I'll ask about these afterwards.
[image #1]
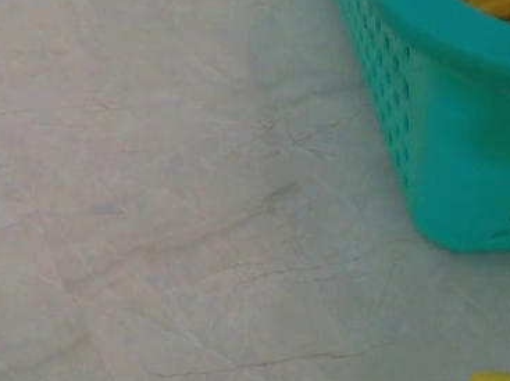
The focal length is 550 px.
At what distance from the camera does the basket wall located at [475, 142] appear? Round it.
about 14 cm
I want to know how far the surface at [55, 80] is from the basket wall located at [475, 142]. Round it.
about 19 cm
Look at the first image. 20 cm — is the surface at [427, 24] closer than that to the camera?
yes
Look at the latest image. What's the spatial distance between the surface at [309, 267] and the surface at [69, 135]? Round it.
about 12 cm
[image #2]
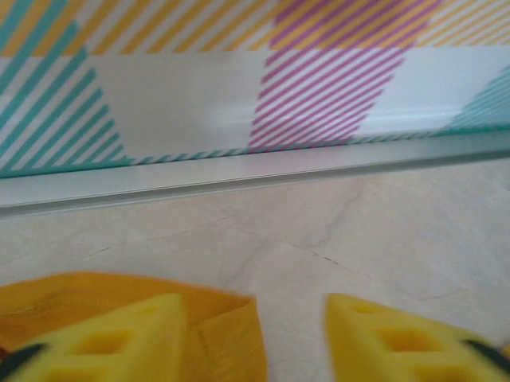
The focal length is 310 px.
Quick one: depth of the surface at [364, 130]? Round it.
about 25 cm
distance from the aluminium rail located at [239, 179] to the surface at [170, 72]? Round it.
about 9 cm
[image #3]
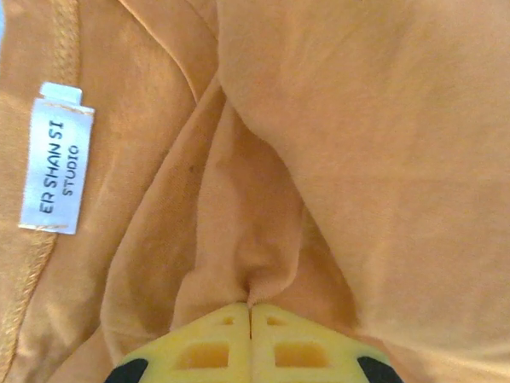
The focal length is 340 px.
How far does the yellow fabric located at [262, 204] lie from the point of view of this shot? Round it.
about 10 cm
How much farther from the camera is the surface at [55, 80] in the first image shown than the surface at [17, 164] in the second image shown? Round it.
5 cm
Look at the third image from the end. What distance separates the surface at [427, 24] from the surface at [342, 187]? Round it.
about 11 cm
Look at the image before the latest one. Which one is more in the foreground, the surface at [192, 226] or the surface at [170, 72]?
the surface at [170, 72]
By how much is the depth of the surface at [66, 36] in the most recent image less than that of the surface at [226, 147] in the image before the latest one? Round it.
13 cm
